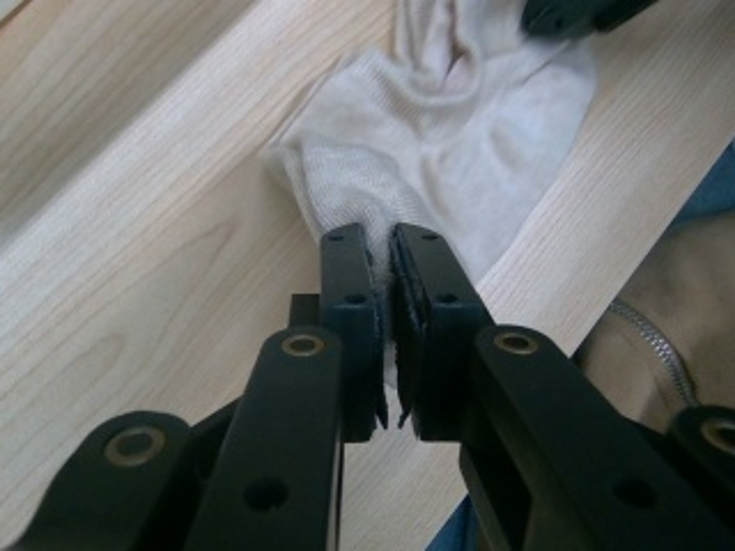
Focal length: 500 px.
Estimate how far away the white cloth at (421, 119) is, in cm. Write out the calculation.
Real size ≈ 8.6 cm
Edges: (343, 62), (536, 203)
Apparent size = √((536 − 343)² + (203 − 62)²) = 239 px
Distance = focal length × real size / apparent size = 500 × 8.6 / 239 = 18.0 cm
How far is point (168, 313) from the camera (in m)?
0.155
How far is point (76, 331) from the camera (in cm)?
14.9
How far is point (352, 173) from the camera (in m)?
0.127
